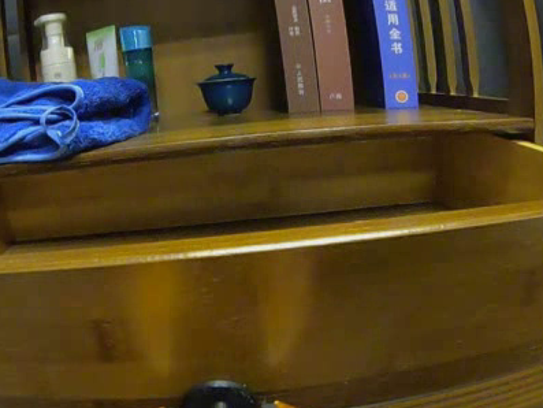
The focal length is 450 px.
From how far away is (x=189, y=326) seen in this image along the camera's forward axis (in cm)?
14.0

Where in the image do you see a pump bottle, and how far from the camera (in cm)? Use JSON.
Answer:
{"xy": [54, 49], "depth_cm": 47.7}

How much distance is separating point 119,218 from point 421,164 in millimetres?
323

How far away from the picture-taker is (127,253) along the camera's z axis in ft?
0.448

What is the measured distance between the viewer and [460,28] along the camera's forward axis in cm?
39.3

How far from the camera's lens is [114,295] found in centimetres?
13.4

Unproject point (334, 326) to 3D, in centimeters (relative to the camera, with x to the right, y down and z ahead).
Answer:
(2.2, 4.7, 14.6)

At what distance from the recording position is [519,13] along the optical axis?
28.9 centimetres

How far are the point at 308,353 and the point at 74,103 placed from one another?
0.846 feet

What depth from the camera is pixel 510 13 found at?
30.0 centimetres

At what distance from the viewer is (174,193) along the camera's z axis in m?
0.441

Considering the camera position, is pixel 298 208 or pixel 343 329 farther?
pixel 298 208

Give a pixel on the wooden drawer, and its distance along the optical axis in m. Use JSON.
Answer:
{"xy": [227, 318], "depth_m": 0.141}

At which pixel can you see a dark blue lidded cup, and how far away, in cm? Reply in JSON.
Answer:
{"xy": [226, 88], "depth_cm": 50.8}

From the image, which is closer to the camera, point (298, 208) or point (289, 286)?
point (289, 286)

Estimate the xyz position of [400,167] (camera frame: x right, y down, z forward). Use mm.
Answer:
(135, -44, 456)

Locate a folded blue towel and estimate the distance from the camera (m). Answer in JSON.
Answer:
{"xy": [26, 118], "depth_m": 0.283}

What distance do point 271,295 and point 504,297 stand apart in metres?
0.091

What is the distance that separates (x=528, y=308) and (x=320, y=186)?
0.310m

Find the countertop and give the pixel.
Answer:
[296,123]

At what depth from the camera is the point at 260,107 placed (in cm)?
58.4
